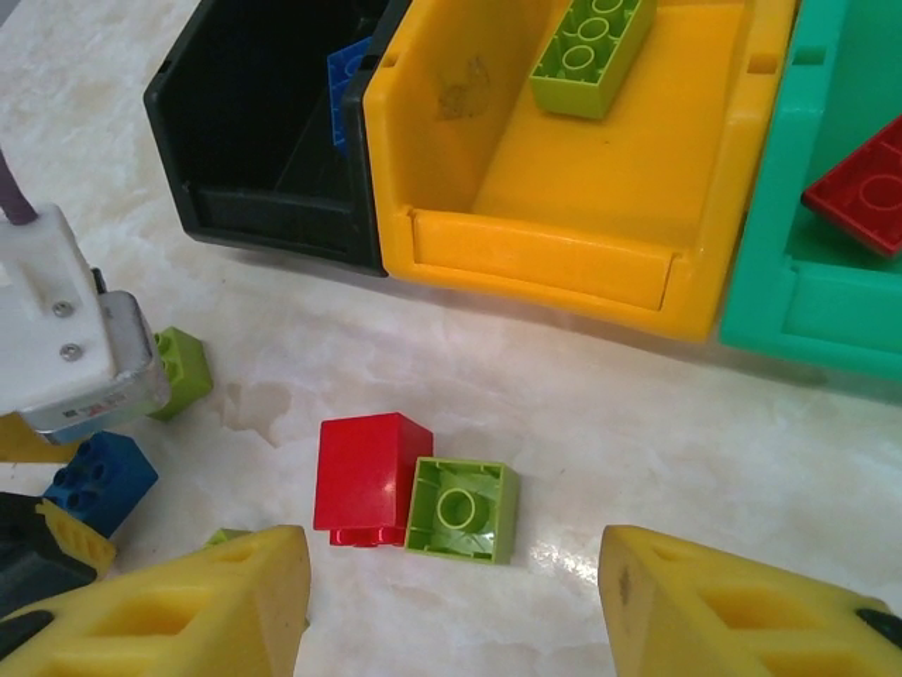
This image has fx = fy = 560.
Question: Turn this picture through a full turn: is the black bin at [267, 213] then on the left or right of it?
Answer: left

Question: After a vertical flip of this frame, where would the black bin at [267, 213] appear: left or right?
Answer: left

